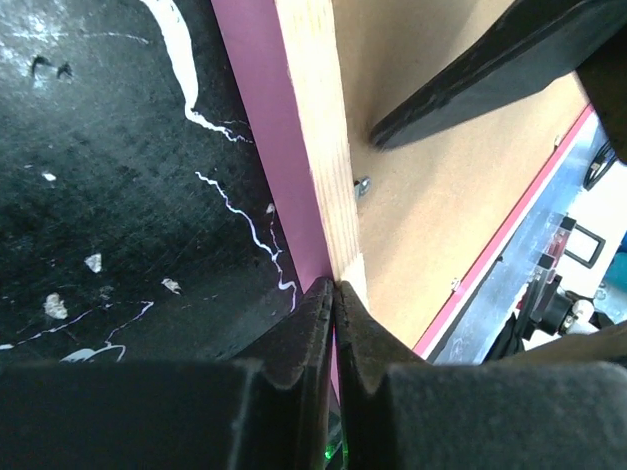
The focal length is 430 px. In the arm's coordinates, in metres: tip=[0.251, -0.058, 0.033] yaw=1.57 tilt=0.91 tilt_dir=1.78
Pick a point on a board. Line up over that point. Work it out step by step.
Board: at (107, 255)
Spot straight below the gripper: (295, 263)
Error right in the picture ≈ -0.056 m
Error up in the picture ≈ 0.045 m
Picture right, in the arm's axes = (cos(yaw), sin(yaw)) = (cos(1.57), sin(1.57)) = (0.001, 1.000)
Picture up, in the arm's axes = (-sin(yaw), cos(yaw)) = (-1.000, 0.001)
Move = error right × picture right + error up × picture up = -0.056 × (0.001, 1.000) + 0.045 × (-1.000, 0.001) = (-0.045, -0.056) m
Target = tip + move = (0.251, -0.058) + (-0.045, -0.056) = (0.206, -0.114) m
Length of the move = √((-0.045)² + (-0.056)²) = 0.072 m
Lined up already (within 0.02 m)? 0.072 ≥ 0.02, so no
